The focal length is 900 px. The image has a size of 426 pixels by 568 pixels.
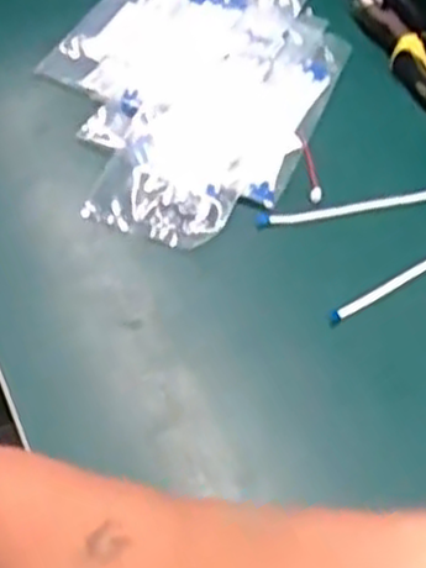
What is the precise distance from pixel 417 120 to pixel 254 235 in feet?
0.485

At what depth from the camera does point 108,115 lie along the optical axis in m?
0.554

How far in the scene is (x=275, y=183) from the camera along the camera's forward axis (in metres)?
0.530

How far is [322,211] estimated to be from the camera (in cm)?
52.7

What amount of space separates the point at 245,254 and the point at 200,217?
1.36 inches

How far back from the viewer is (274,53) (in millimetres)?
587

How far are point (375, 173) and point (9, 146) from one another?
0.731ft

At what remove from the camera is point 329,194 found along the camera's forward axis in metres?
0.532

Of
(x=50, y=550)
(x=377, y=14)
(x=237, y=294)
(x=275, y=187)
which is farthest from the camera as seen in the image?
(x=377, y=14)

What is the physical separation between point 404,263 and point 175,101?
172 millimetres

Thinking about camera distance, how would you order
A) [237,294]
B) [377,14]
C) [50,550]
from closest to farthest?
[50,550]
[237,294]
[377,14]

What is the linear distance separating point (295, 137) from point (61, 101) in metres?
0.148

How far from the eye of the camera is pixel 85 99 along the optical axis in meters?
0.562

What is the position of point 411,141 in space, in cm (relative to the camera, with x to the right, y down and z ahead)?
(12.3, -8.8, 56.3)

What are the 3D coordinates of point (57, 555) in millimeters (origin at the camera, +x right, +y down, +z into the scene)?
(-26, 45, 147)

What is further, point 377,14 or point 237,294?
point 377,14

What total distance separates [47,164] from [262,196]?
12.9 centimetres

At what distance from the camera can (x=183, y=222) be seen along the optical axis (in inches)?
20.01

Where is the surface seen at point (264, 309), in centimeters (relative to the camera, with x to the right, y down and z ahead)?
(2.7, 1.4, 47.7)

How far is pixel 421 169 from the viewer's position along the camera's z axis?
546 millimetres

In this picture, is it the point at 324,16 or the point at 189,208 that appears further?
the point at 324,16

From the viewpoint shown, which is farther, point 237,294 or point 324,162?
point 324,162

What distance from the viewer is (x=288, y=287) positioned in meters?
0.487
